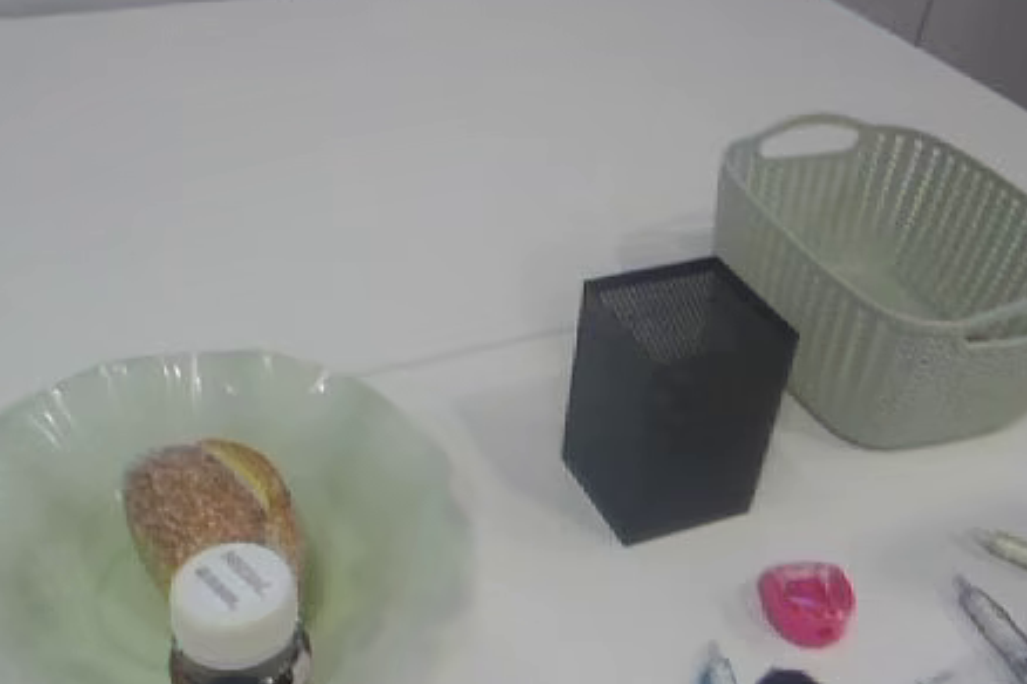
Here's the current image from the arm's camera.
A pointer held at the pink sharpener should indicate the bottle seen at (235,612). Which way in the image does it aim horizontally, right or left?

left

To touch the bottle seen at (235,612), would the camera have to travel farther than the pink sharpener is from it?

no

Would a positive result for the width of the pink sharpener minus the width of the basket seen at (939,296) indicate a calculation mistake?

yes

Would a sleeve tailored to the basket seen at (939,296) be too loose on the pink sharpener?

yes

Where would you grab the basket seen at (939,296), its right or left side, to pull it out toward the nearest side edge of the image?

right

Picture this frame reflected across its horizontal center line. On which side of the bottle seen at (235,612), right or left, does the pink sharpener land?

right

